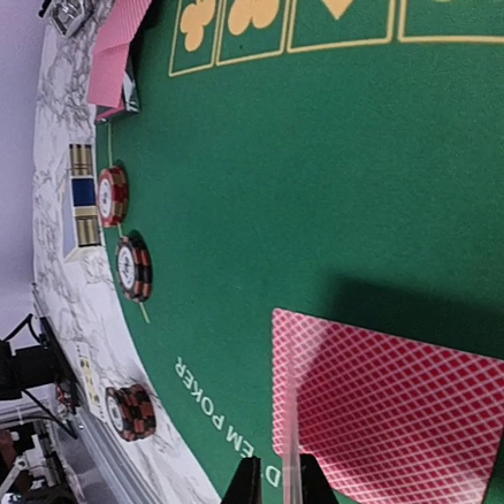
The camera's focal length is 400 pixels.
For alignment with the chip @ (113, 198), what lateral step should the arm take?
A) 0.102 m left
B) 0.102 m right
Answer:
A
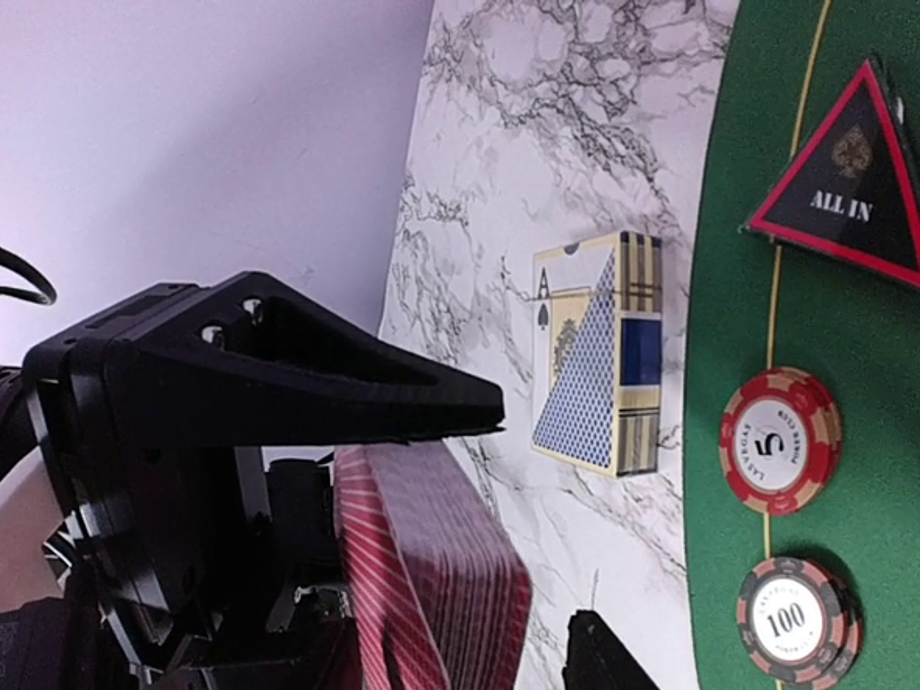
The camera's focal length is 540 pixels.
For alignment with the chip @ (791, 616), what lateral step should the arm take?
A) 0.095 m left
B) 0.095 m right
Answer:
B
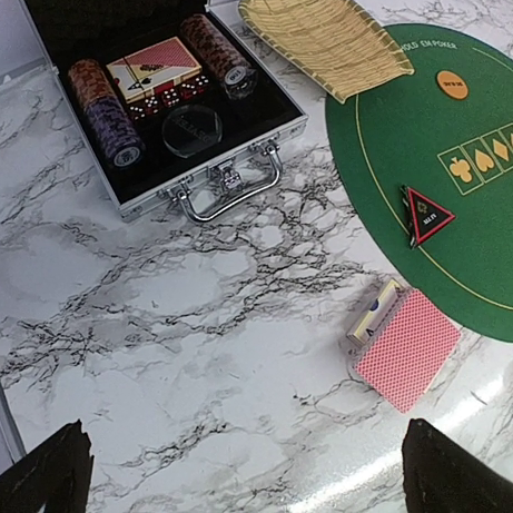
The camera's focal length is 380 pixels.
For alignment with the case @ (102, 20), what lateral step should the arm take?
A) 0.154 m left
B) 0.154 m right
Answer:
A
